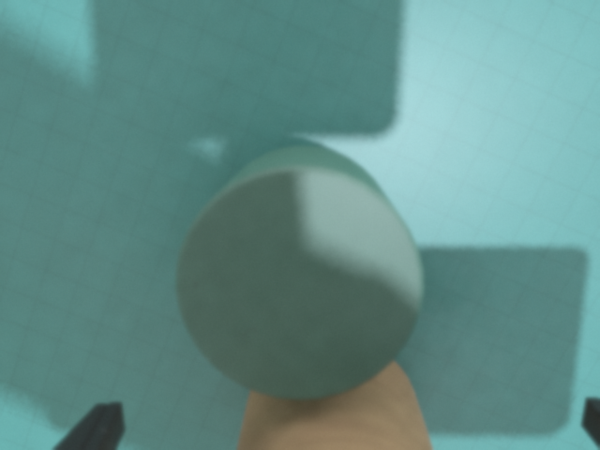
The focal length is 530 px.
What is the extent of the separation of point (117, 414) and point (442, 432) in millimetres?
81

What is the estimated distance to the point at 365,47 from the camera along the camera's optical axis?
114 millimetres

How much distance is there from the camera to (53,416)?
13.7 centimetres

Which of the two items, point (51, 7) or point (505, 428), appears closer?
point (51, 7)

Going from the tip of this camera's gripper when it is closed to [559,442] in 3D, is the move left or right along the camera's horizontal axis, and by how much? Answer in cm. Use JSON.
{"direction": "right", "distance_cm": 5.5}

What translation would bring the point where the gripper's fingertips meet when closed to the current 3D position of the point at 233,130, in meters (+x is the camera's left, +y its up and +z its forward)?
(0.025, 0.056, 0.020)

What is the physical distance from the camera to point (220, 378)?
0.13 m

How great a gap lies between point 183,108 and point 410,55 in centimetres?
5.0

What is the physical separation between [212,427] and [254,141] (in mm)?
74

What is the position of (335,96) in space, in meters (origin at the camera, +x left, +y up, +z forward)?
(-0.008, 0.028, 0.116)

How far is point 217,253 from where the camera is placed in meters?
0.09

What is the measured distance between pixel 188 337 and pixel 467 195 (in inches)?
2.92

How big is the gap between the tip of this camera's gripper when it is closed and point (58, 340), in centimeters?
7.7

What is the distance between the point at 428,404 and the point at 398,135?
67 millimetres

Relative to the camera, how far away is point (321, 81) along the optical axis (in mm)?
115

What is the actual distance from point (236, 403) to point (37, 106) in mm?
85

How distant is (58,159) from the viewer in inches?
4.77

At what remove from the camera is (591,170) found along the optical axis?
118 millimetres

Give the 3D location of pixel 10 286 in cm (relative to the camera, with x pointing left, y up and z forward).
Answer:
(7.0, -1.5, 12.9)

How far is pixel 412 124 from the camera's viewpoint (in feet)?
0.38

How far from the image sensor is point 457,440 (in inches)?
5.32

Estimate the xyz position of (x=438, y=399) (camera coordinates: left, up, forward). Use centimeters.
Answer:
(-3.4, -4.3, 13.3)

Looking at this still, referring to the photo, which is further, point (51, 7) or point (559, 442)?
point (559, 442)
